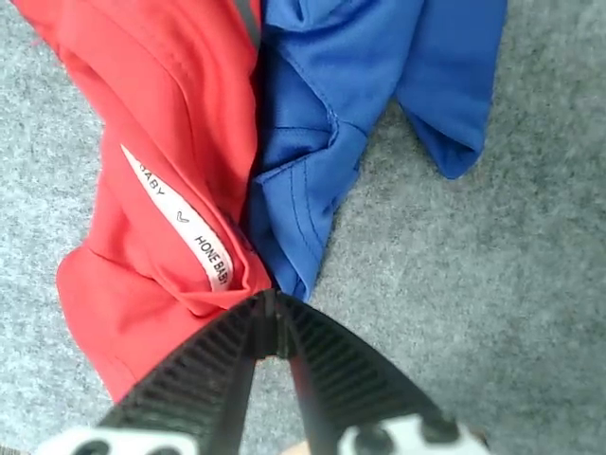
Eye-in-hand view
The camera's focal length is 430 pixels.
- the depth at the spot at 153,259, in millimetres? No need to be exact. Reply in plain English.
- I'd say 151 mm.
- From where this photo was taken, how far away is the red shirt at 143,143, in millimetres? No need to be exact. Reply in plain English.
- The red shirt at 143,143 sits about 130 mm away.
- Identify whichever of the spot at 217,244 and the spot at 469,421 lies farther from the camera. Reply in plain English.
- The spot at 469,421 is deeper.
